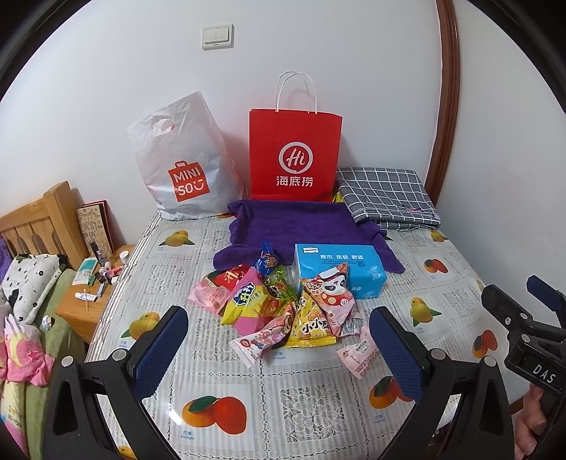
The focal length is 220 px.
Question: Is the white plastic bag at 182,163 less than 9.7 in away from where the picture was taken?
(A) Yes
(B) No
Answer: (B)

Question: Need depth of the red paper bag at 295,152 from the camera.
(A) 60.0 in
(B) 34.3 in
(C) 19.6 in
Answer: (C)

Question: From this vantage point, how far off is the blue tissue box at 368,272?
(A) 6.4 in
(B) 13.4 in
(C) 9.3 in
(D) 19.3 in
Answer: (B)

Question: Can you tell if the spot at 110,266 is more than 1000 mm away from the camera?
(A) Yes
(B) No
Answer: (B)

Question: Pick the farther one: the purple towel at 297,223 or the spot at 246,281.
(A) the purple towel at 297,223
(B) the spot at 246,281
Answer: (A)

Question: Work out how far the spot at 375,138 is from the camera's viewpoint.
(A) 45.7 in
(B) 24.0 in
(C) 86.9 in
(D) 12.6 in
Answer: (B)

